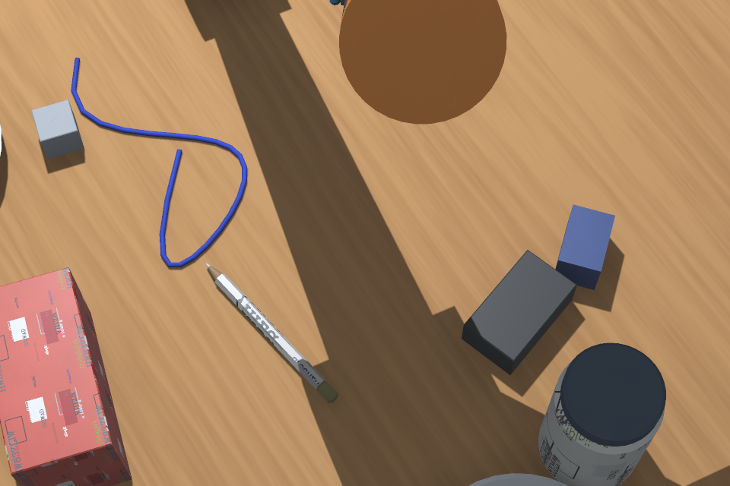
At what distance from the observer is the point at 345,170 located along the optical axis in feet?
3.258

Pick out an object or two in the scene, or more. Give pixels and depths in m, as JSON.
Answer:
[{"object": "block", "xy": [585, 246], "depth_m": 0.933}, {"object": "cube", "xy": [57, 129], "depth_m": 0.977}]

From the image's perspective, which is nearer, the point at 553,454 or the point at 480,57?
the point at 480,57

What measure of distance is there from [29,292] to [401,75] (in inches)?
16.34

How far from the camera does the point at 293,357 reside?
3.036ft

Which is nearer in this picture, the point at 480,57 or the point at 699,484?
the point at 480,57

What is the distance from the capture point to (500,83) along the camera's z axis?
1.022 metres

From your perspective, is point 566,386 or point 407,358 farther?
point 407,358

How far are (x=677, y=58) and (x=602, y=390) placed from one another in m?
0.328

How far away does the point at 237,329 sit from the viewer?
94.3 centimetres

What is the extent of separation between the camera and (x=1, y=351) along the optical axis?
2.800ft

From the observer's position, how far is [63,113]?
0.983 m

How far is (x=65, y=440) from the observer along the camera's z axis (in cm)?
83.0

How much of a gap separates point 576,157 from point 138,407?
0.350 metres

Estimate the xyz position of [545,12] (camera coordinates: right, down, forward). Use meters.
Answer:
(0.134, -0.171, 1.048)

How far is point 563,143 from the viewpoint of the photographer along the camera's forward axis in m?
1.001

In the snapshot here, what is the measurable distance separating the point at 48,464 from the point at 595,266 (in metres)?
0.369

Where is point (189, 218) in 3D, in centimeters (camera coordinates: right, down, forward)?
(-12.2, -1.7, 97.8)
